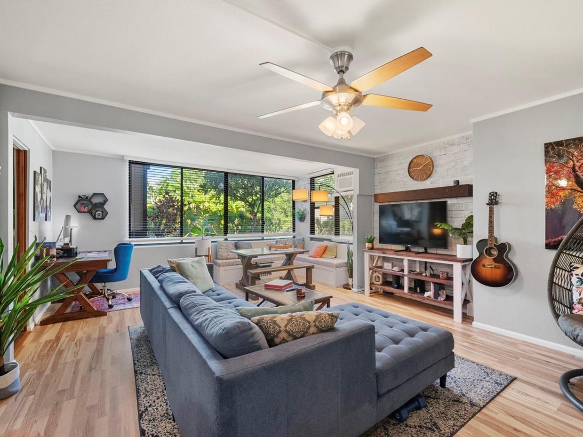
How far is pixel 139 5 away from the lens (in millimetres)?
1766

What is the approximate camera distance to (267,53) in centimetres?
219

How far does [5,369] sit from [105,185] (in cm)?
386

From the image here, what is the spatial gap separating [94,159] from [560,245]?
6.72 m

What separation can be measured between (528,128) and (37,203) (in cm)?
588

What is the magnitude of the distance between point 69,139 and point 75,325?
267 centimetres

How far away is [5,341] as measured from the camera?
2.27m

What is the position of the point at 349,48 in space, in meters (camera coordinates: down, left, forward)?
(-1.17, -0.41, 2.06)

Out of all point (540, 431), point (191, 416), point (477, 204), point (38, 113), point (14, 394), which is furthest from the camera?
point (477, 204)

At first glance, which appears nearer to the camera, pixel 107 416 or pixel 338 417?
pixel 338 417

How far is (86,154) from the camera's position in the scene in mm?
5433

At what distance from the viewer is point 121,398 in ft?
7.18

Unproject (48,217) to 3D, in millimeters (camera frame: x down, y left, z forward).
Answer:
(-4, 3698, 4769)

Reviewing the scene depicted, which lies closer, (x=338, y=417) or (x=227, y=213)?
(x=338, y=417)

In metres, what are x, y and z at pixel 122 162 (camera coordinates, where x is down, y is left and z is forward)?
(-1.03, 3.13, 5.75)

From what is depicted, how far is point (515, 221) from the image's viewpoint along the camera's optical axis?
307cm

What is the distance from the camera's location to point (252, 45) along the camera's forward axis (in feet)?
6.89

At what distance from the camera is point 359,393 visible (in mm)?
1563

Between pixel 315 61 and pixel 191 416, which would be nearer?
pixel 191 416

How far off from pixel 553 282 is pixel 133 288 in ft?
20.0

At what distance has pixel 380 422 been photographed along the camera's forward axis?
1865mm

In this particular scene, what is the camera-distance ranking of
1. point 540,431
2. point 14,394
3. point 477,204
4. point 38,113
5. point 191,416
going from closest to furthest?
point 191,416 < point 540,431 < point 14,394 < point 38,113 < point 477,204

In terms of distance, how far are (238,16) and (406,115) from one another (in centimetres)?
227
